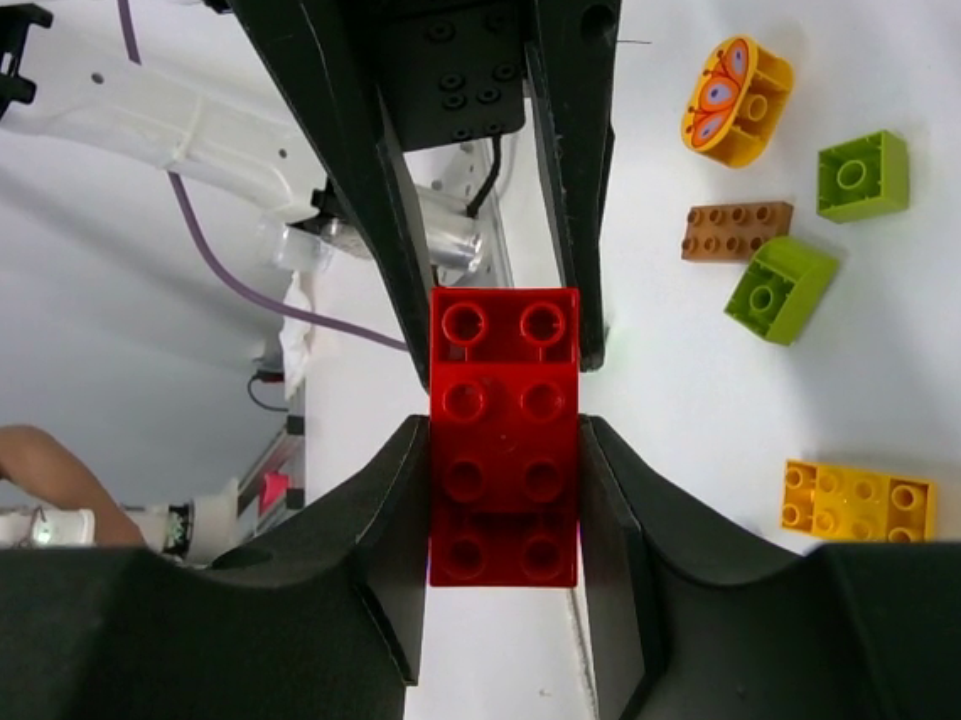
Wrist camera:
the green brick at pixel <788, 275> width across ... 3.7 centimetres
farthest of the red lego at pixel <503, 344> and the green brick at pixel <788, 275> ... The green brick
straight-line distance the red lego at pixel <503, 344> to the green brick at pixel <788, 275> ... 21.7 centimetres
